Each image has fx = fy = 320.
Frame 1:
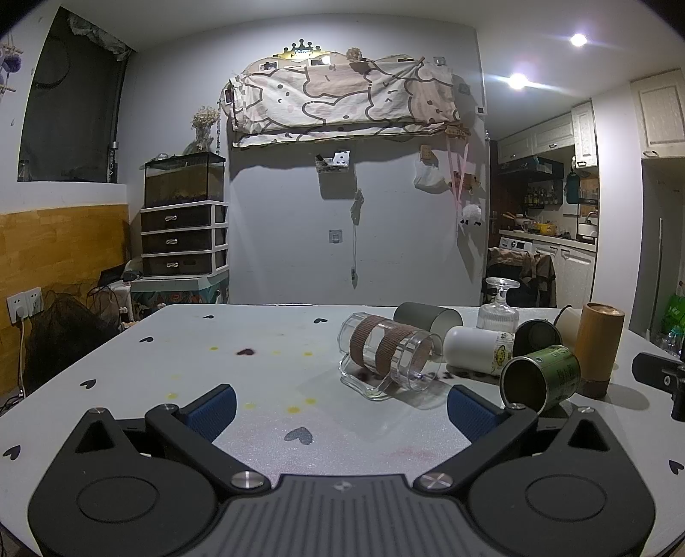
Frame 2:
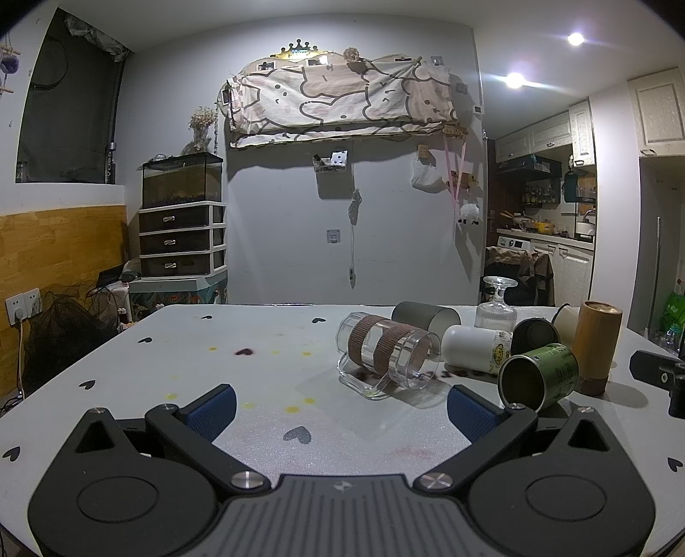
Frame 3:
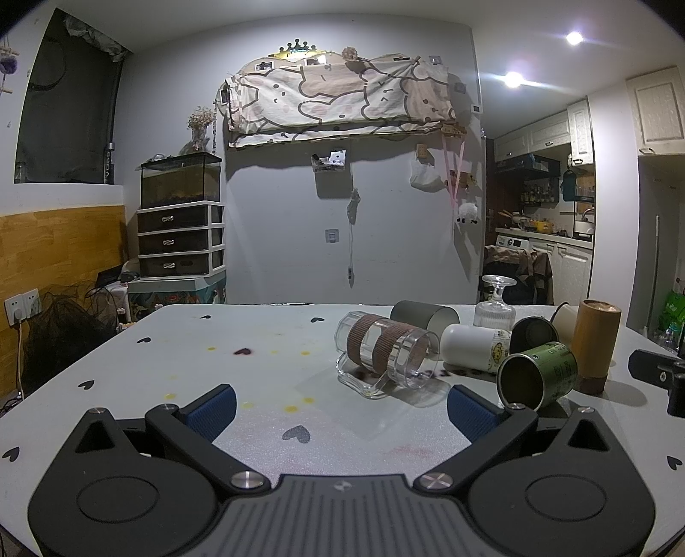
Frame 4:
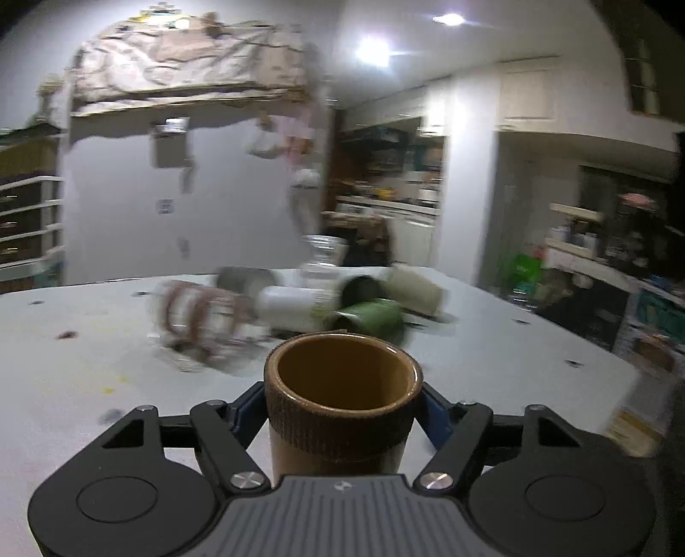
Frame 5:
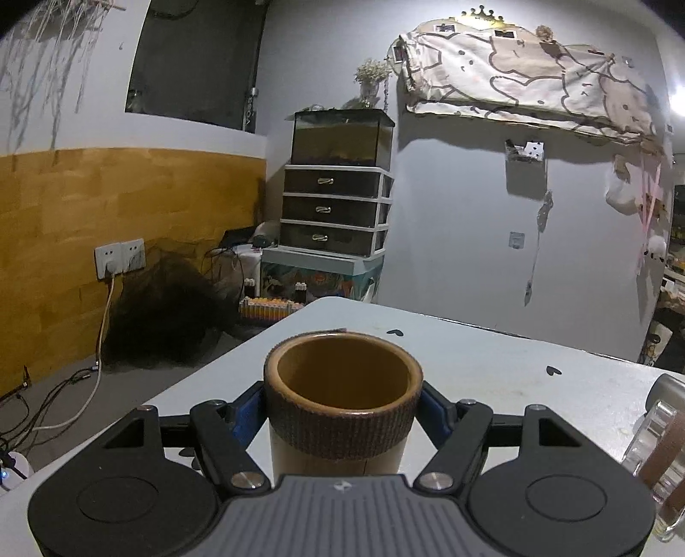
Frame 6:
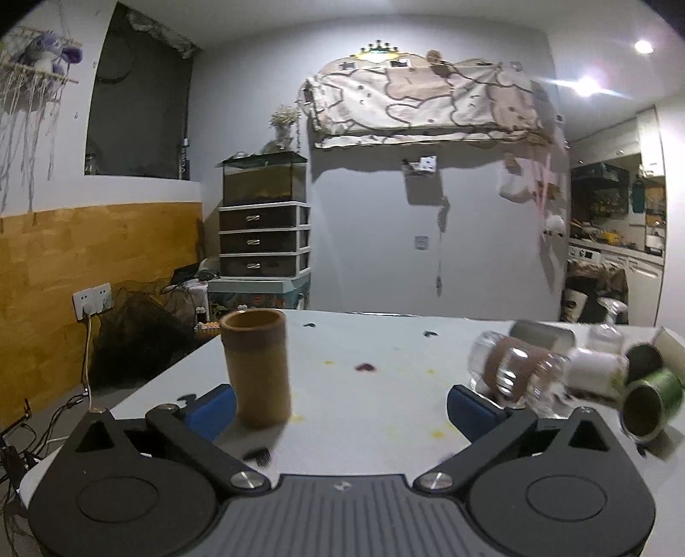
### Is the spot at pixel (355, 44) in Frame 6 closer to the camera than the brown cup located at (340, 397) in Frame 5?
No

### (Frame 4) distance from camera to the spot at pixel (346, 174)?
Approx. 3.413 m

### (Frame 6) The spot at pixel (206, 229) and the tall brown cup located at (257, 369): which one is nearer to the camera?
The tall brown cup located at (257, 369)

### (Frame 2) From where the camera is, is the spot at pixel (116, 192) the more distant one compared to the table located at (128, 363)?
Yes

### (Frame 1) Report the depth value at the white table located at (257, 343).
Approx. 0.528 m

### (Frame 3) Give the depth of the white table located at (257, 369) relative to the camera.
Approx. 0.441 m

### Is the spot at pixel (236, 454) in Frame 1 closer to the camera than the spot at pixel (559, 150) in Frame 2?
Yes

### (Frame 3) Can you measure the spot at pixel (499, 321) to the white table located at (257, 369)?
Approx. 0.372 m

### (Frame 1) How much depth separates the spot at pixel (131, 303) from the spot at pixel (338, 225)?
Approx. 0.239 m

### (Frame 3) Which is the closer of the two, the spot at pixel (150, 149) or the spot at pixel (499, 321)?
The spot at pixel (499, 321)

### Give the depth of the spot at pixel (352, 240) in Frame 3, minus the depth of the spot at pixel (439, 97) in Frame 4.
-0.567 m

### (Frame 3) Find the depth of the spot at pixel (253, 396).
Approx. 0.369 m

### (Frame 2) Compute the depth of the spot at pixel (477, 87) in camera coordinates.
Approx. 1.064 m

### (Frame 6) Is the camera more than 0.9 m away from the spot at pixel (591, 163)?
Yes

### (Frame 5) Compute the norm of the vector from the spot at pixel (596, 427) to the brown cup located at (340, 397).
Approx. 0.319 m

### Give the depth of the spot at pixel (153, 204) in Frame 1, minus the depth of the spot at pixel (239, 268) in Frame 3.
-0.259 m

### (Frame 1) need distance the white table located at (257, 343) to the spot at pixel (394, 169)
Approx. 0.986 m

